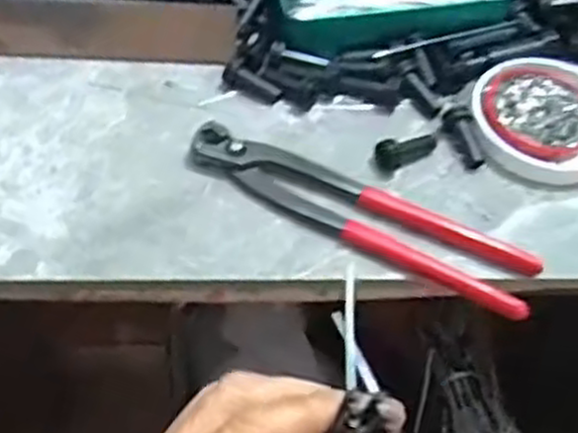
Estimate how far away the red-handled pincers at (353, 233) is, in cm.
41.5
